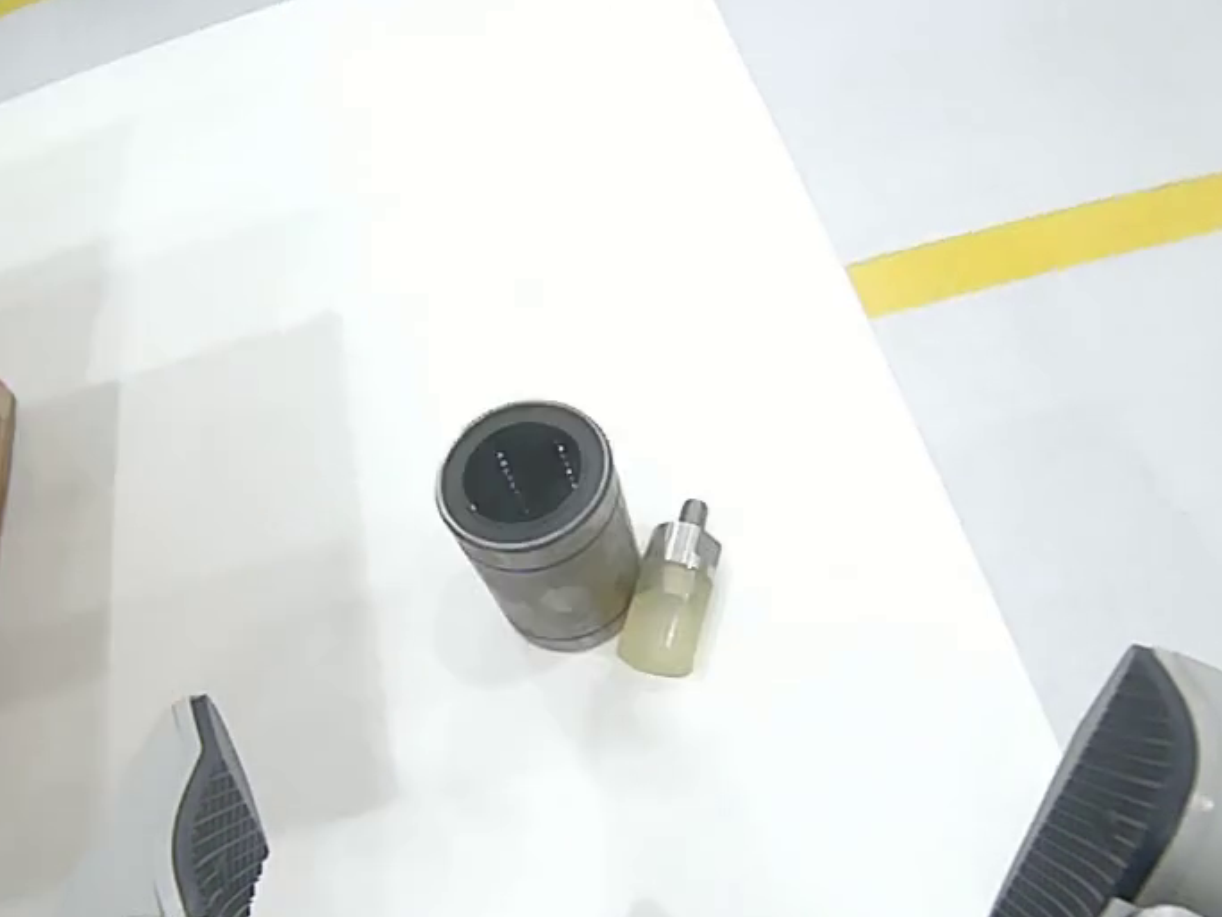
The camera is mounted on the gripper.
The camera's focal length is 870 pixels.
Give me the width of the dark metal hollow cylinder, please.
48 mm.

